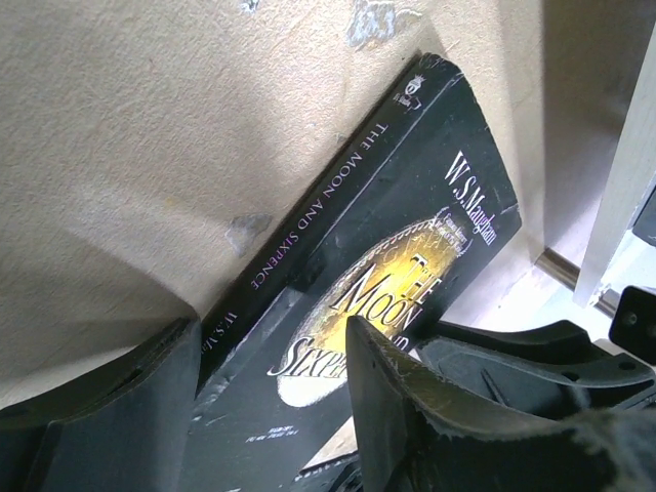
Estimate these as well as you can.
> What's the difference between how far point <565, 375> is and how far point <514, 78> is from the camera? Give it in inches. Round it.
roughly 2 in
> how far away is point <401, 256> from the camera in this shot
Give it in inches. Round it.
roughly 7 in
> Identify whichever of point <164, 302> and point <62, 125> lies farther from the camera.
point <164, 302>
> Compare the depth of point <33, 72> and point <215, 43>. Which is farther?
point <215, 43>
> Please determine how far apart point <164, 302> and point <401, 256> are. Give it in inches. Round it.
roughly 4 in
